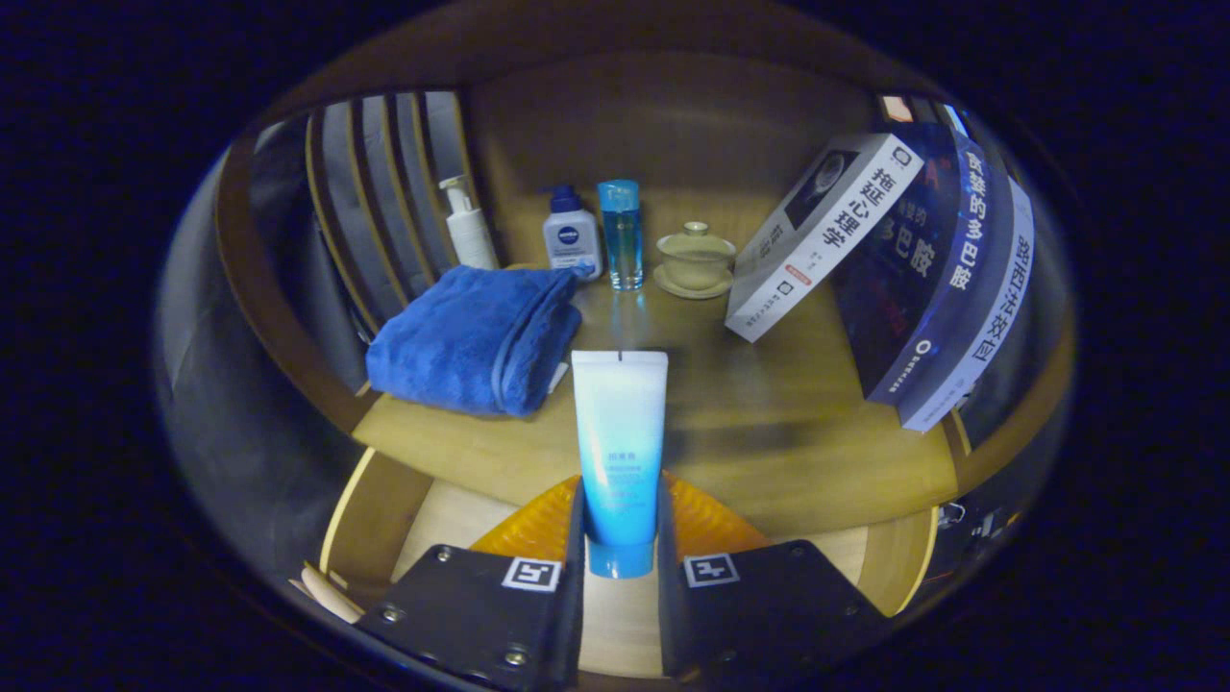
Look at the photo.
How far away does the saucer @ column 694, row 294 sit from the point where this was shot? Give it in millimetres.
302 millimetres
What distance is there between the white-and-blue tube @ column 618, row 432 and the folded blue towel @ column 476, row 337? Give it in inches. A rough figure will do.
5 inches
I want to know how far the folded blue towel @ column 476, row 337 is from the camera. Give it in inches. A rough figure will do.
8 inches
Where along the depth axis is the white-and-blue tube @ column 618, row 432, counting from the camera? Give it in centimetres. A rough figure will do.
12 centimetres
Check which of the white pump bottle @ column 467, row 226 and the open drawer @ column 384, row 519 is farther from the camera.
the white pump bottle
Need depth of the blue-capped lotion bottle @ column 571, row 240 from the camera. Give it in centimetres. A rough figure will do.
31 centimetres
